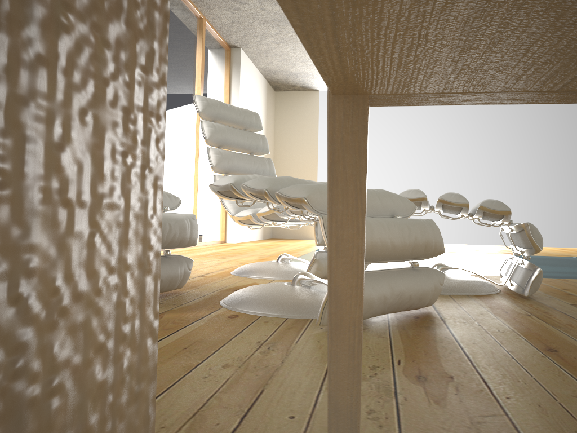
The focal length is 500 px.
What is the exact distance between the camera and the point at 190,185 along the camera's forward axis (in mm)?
5072

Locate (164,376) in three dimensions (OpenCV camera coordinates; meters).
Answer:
(-0.22, 0.31, 0.88)

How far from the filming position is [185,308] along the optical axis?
1.57 m

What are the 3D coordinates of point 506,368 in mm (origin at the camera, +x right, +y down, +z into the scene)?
(432, 331, 990)

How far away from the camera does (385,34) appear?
285mm

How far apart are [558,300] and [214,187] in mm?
1392

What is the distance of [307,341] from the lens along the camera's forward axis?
117 centimetres

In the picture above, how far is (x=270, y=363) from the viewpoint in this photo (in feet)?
3.22

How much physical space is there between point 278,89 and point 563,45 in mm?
8100

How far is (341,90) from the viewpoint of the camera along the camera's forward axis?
409 mm

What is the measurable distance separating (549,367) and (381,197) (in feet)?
2.39

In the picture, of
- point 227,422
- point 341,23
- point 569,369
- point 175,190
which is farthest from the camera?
point 175,190

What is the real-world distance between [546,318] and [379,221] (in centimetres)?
64

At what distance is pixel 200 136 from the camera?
5294 millimetres

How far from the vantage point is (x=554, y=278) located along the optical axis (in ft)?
9.14

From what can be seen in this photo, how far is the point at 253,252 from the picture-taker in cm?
449

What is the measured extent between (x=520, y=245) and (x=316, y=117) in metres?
6.33

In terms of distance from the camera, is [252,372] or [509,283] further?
[509,283]

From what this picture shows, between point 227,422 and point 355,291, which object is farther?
point 227,422

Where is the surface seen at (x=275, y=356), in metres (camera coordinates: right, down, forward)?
(-0.03, 0.32, 1.04)

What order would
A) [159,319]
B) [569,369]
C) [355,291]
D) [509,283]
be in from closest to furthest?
[355,291], [569,369], [159,319], [509,283]

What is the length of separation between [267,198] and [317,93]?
22.9 ft

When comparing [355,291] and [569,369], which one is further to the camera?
[569,369]
